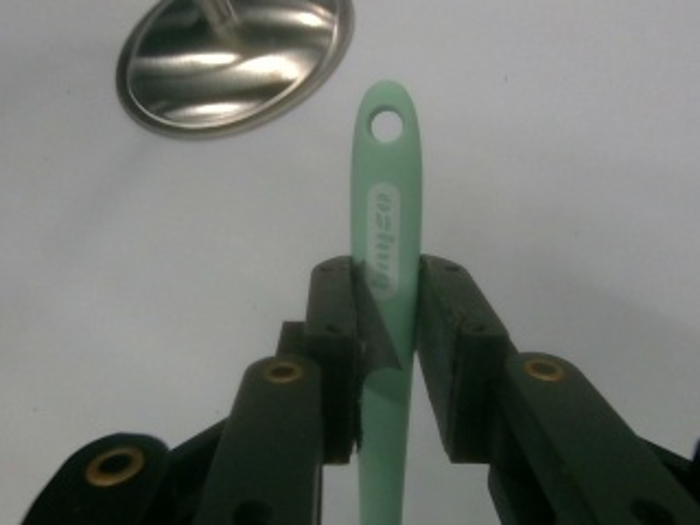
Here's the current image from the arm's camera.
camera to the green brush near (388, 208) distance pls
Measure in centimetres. ~8.9 cm
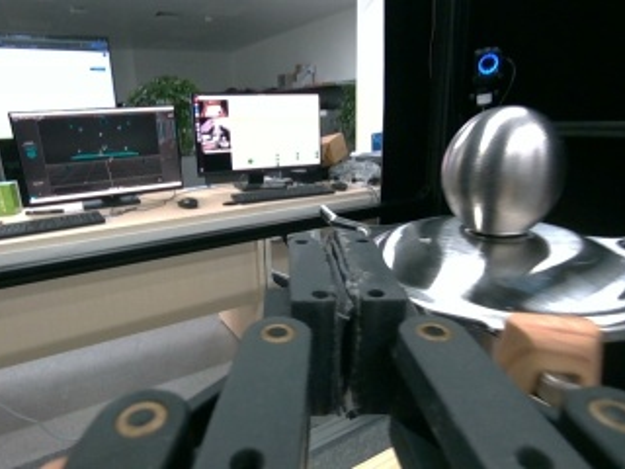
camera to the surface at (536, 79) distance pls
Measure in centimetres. ~118.1 cm
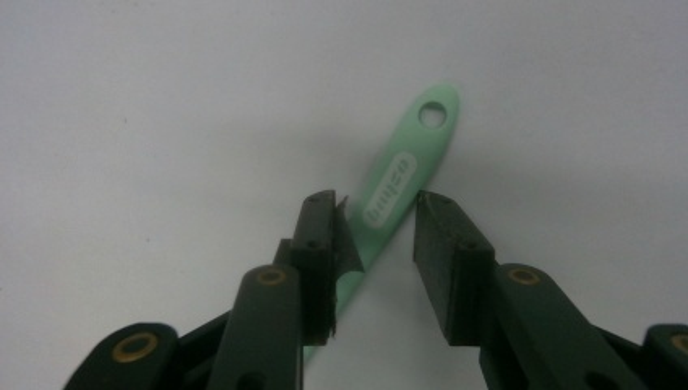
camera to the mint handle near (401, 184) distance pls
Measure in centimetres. ~11.4 cm
